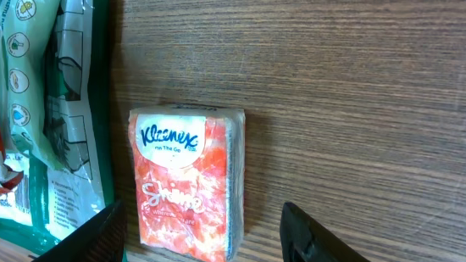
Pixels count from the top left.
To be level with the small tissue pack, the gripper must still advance 0.03 metres.
